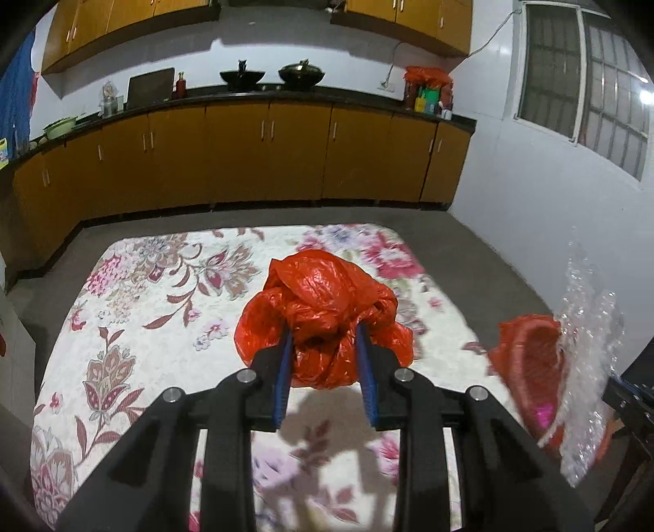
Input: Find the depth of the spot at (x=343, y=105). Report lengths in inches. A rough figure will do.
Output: 51 inches
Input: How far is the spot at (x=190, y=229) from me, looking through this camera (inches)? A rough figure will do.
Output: 54 inches
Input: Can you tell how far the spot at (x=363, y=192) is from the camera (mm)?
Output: 1729 millimeters
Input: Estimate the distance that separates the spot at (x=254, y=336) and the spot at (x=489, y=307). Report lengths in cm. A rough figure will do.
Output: 130 centimeters
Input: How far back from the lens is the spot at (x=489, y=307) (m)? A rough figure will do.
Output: 1.07 meters
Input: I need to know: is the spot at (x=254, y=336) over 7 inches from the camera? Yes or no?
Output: No
